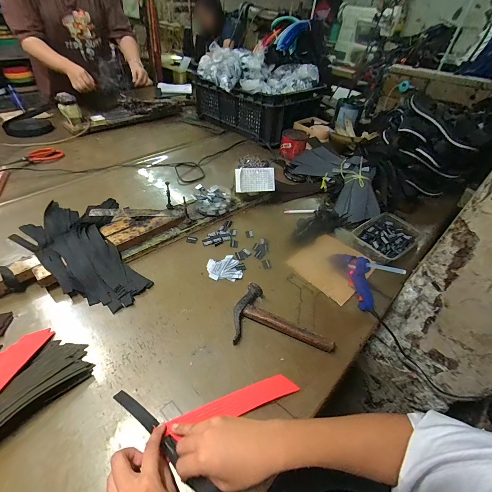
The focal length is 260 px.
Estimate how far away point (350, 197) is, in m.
0.79
